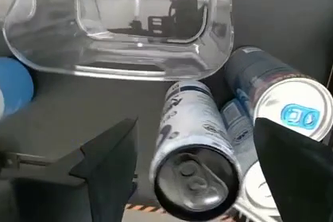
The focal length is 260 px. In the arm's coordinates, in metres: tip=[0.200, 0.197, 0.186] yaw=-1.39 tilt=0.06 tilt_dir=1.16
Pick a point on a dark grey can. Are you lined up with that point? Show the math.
Dark grey can: pixel (195, 154)
Spot straight below the gripper: (191, 41)
Gap right in the image ≈ 0.000 m
Gap up in the image ≈ -0.042 m
Image right, in the arm's axes = (cos(yaw), sin(yaw)) = (cos(-1.39), sin(-1.39)) = (0.180, -0.984)
Image up, in the arm's axes = (-sin(yaw), cos(yaw)) = (0.984, 0.180)
Move = gap right × image right + gap up × image up = 0.000 × (0.180, -0.984) + (-0.042) × (0.984, 0.180) = (-0.041, -0.008) m
Target = tip + move = (0.200, 0.197) + (-0.041, -0.008) = (0.159, 0.189) m
Length of the move = √((-0.041)² + (-0.008)²) = 0.042 m
Lined up (within 0.02 m)? 0.042 ≥ 0.02, so no
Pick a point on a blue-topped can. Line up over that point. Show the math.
Blue-topped can: pixel (291, 98)
Spot straight below the gripper: (191, 41)
Gap right in the image ≈ 0.065 m
Gap up in the image ≈ -0.013 m
Image right, in the arm's axes = (cos(yaw), sin(yaw)) = (cos(-1.39), sin(-1.39)) = (0.180, -0.984)
Image up, in the arm's axes = (-sin(yaw), cos(yaw)) = (0.984, 0.180)
Move = gap right × image right + gap up × image up = 0.065 × (0.180, -0.984) + (-0.013) × (0.984, 0.180) = (-0.001, -0.066) m
Target = tip + move = (0.200, 0.197) + (-0.001, -0.066) = (0.199, 0.131) m
Length of the move = √((-0.001)² + (-0.066)²) = 0.066 m
Lined up to begin with (within 0.02 m)? 0.066 ≥ 0.02, so no
